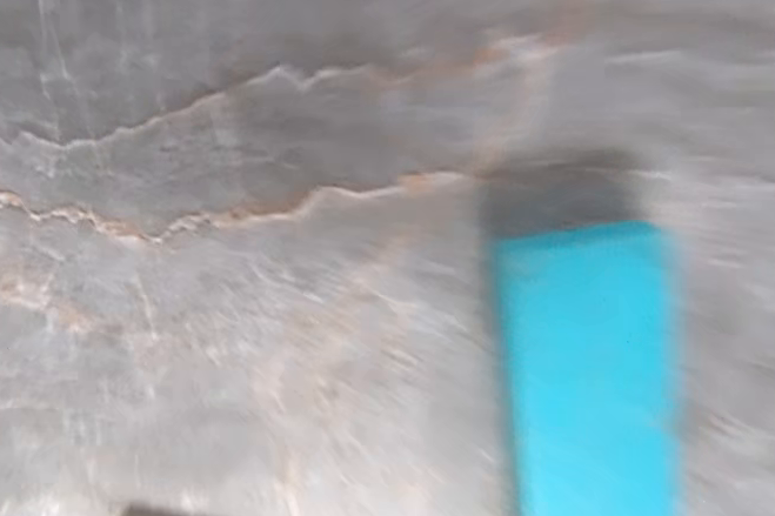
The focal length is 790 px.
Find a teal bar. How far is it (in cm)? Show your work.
Pixel: (586, 280)
Endpoints: (516, 467), (674, 453)
Span in pixels = sqrt((674 - 516)**2 + (467 - 453)**2) = 159 px
Real span ~ 3.1 cm
Distance from the camera = focal length * real span / span in pixels = 790 * 3.1 / 159 = 15.4 cm
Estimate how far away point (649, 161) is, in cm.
15.4
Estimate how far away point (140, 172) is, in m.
0.154
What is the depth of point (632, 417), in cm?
15.1
